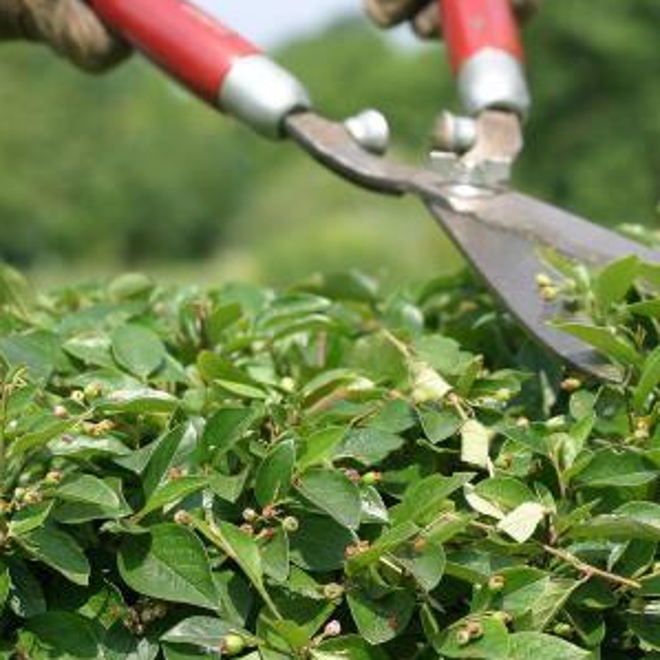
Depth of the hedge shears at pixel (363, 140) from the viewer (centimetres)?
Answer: Around 129.6 centimetres.
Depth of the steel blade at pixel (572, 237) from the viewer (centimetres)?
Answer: Around 120.5 centimetres.
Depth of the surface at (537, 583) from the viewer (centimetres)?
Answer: Around 98.6 centimetres.
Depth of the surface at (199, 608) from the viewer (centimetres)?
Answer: Around 100.8 centimetres.
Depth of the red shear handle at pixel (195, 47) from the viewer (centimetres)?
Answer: Around 132.7 centimetres.
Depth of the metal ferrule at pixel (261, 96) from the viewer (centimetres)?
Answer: Around 130.3 centimetres.
